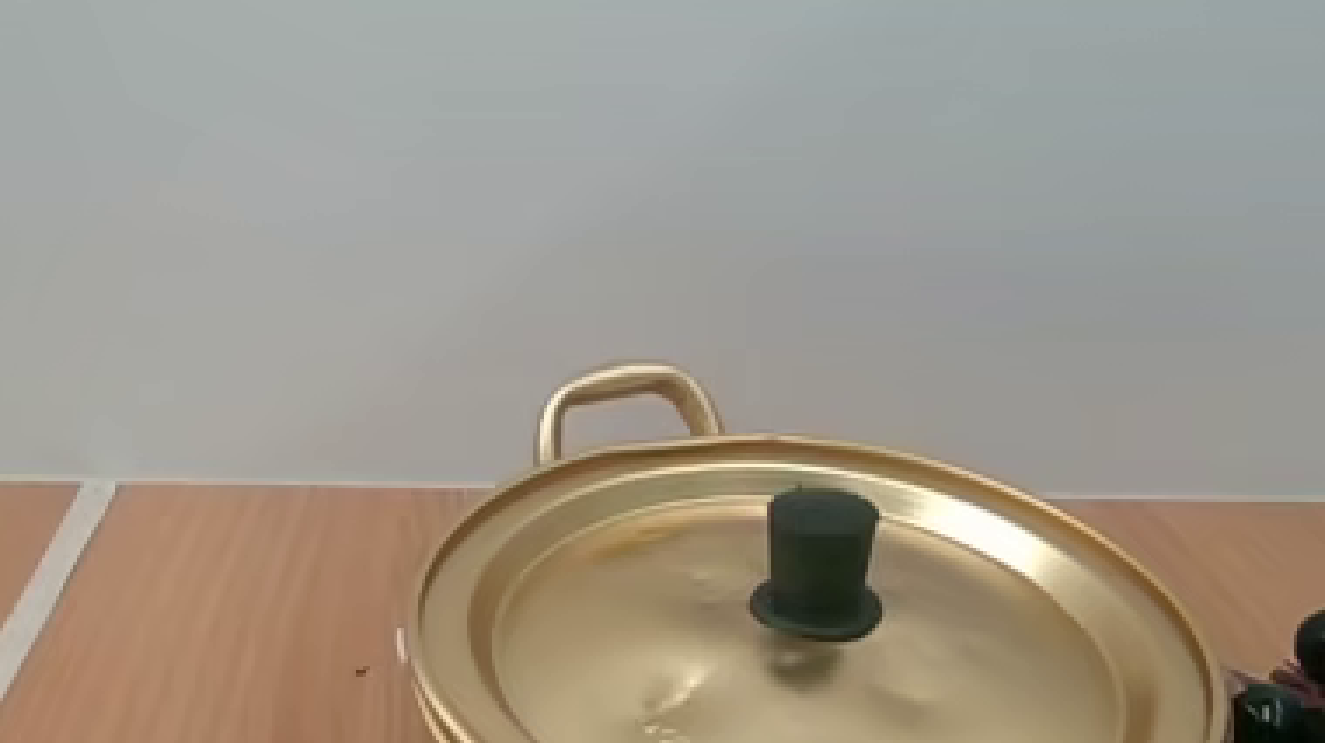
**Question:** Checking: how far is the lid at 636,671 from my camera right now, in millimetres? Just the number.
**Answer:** 277

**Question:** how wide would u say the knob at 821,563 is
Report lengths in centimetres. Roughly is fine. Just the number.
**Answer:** 2

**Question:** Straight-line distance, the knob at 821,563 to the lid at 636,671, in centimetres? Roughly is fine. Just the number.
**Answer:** 4

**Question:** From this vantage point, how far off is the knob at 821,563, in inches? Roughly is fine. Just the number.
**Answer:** 11

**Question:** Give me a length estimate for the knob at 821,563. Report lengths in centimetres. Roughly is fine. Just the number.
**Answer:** 3

